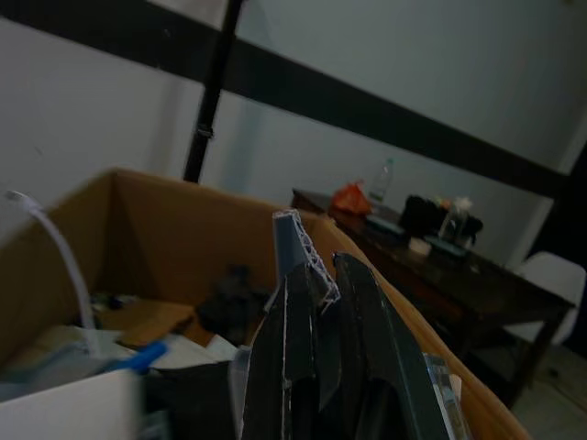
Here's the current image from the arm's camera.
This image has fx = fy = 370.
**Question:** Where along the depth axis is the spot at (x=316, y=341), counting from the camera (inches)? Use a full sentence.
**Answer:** As far as I can tell, the spot at (x=316, y=341) is 2.9 inches from the camera.

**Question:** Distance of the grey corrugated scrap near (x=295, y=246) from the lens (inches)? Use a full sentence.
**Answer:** The image puts the grey corrugated scrap near (x=295, y=246) at a depth of 4.4 inches.

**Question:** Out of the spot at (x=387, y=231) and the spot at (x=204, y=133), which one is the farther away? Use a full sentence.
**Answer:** Of the spot at (x=387, y=231) and the spot at (x=204, y=133), the one with the larger depth is the spot at (x=387, y=231).

